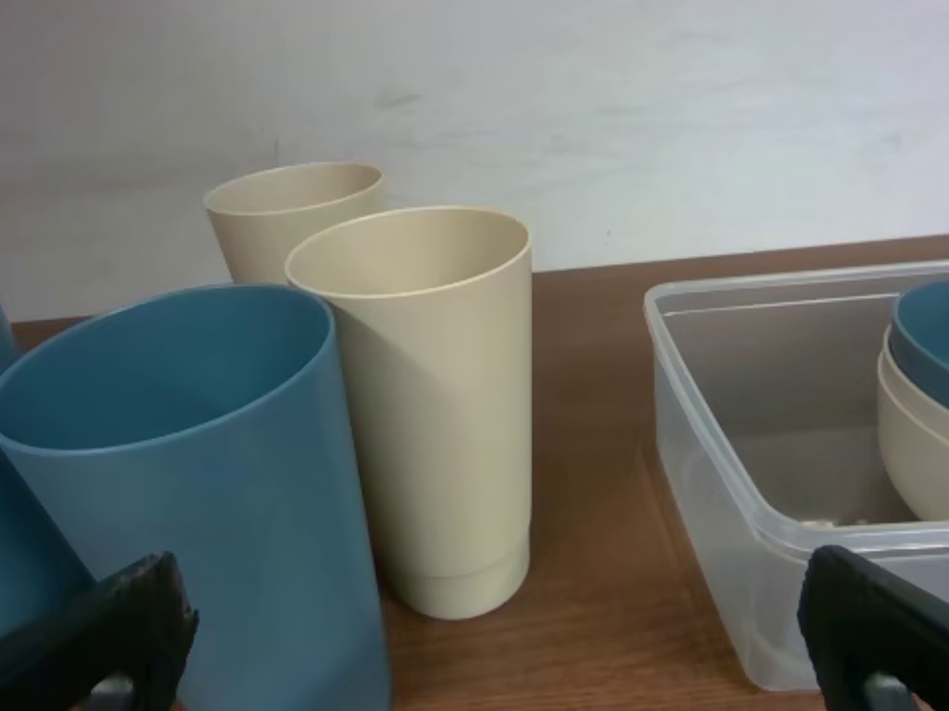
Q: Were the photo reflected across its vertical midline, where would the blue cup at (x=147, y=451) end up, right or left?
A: right
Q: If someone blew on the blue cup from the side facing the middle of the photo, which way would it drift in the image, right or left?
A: left
